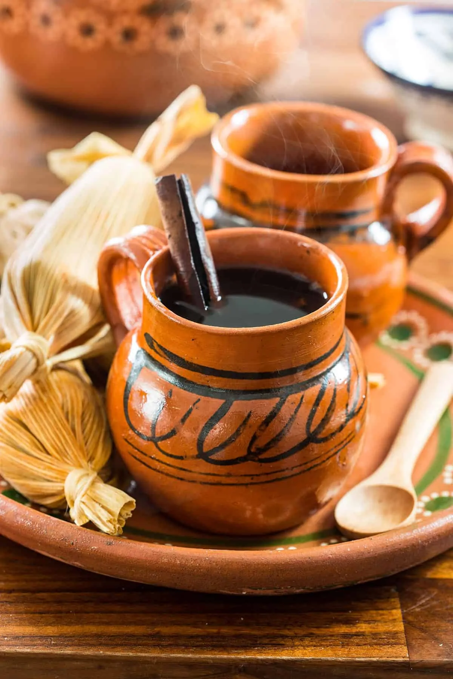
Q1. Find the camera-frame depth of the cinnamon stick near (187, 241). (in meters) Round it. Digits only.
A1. 0.44

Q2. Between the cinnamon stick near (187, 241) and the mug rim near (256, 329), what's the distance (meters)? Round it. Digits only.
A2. 0.06

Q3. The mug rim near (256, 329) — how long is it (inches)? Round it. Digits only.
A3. 3

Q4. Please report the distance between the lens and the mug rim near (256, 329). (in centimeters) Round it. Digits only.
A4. 40

